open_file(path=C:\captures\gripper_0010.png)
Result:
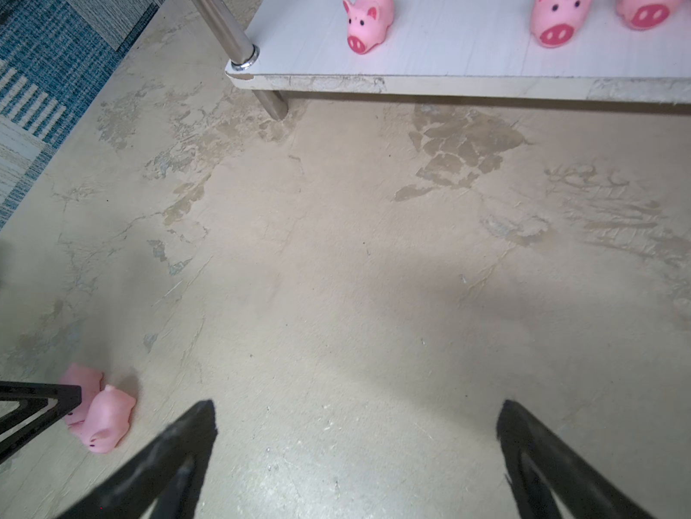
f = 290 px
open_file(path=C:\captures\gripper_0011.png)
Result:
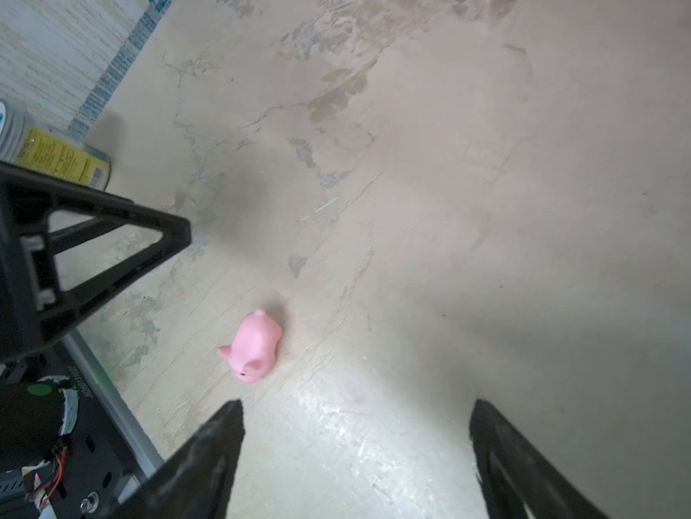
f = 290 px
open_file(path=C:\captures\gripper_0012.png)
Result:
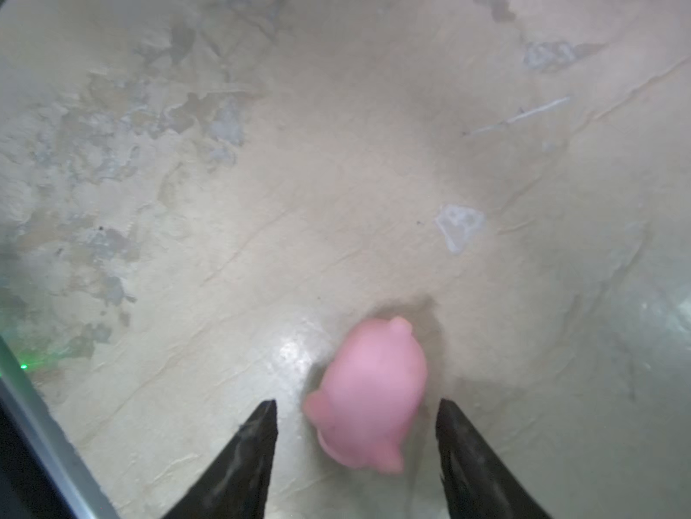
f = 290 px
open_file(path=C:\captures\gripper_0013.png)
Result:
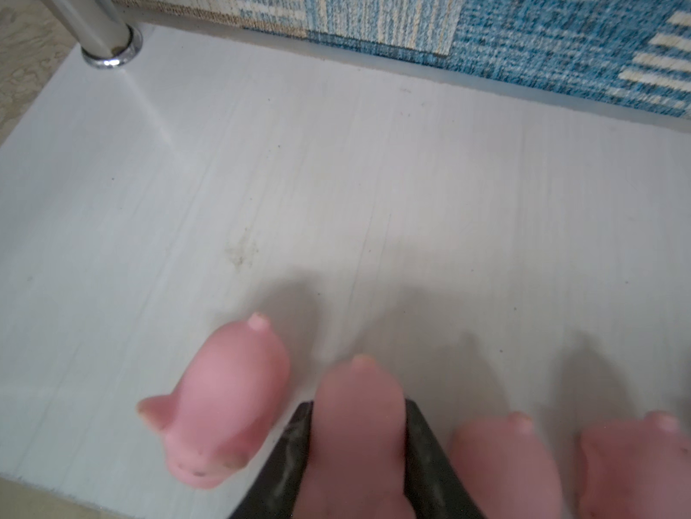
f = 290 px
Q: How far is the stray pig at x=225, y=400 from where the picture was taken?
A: 88 millimetres
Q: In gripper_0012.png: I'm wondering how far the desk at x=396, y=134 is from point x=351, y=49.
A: 42 millimetres
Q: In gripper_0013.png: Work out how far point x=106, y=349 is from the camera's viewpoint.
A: 115 millimetres
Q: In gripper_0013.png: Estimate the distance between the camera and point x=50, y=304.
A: 121 millimetres
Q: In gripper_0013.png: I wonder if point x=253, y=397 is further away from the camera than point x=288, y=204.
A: no
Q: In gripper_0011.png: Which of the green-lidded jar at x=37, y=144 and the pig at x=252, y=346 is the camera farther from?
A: the green-lidded jar
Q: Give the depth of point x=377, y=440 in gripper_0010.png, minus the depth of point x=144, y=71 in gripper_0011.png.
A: -181 millimetres
